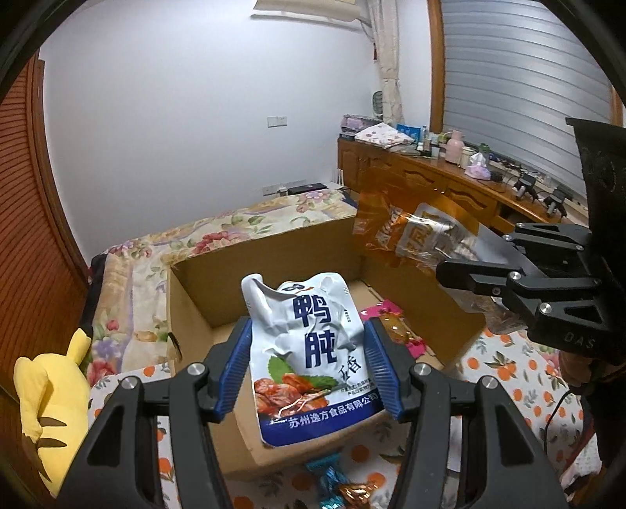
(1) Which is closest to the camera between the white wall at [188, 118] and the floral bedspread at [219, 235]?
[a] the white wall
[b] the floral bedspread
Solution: b
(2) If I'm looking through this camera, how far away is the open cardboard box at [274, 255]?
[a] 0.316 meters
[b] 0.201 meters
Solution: a
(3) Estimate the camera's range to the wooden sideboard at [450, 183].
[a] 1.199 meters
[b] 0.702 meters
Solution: a
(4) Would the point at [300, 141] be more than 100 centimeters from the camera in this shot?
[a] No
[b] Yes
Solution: b
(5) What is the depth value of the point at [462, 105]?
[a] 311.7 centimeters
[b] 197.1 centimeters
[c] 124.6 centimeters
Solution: c
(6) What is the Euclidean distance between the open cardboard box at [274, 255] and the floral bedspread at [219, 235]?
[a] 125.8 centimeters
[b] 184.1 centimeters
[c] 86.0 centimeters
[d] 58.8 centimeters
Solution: c
